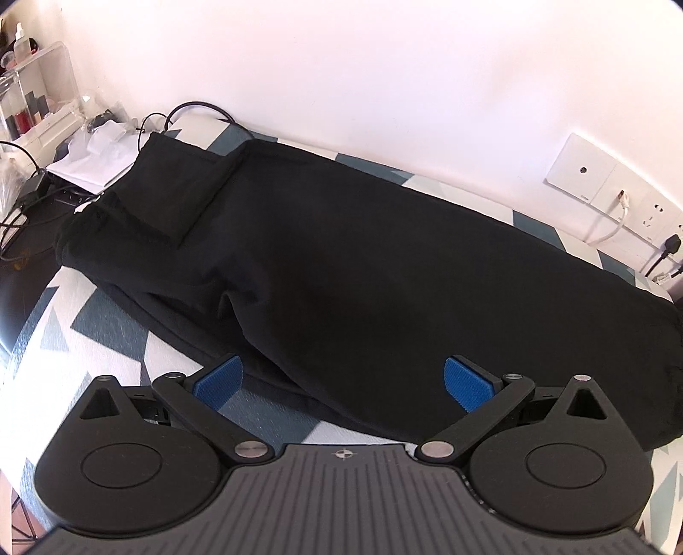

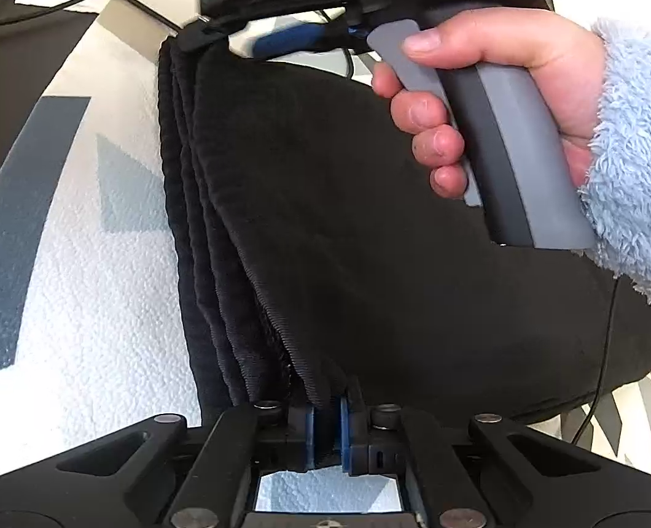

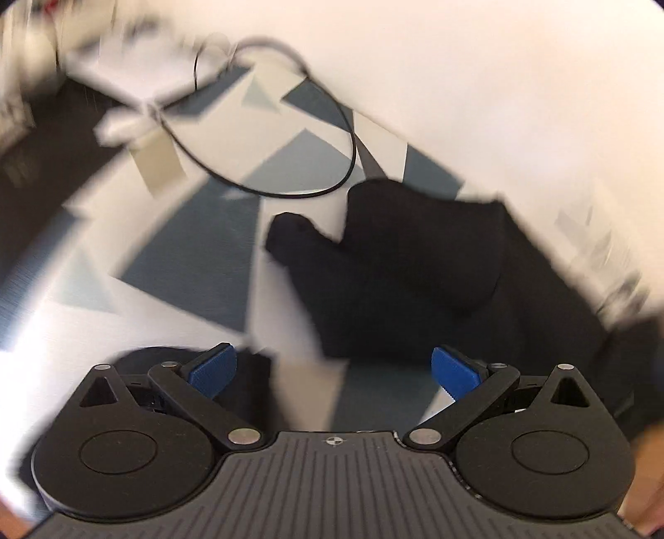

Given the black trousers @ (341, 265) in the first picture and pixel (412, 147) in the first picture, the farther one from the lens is pixel (412, 147) in the first picture.
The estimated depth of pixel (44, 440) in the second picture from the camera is 116 mm.
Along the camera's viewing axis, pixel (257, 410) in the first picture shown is 236 mm out.
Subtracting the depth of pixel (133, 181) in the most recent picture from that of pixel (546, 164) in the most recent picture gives 150 mm.
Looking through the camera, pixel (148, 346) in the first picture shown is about 250 mm away.
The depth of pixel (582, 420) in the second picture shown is 288 mm.
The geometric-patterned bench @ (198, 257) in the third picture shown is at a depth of 221 mm.
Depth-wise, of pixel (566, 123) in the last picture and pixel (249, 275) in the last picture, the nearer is pixel (249, 275) in the last picture.
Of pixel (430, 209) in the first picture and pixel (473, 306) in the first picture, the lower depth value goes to pixel (473, 306) in the first picture.
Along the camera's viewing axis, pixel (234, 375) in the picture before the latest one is 156 mm out.
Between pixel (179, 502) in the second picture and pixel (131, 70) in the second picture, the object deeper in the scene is pixel (131, 70) in the second picture.
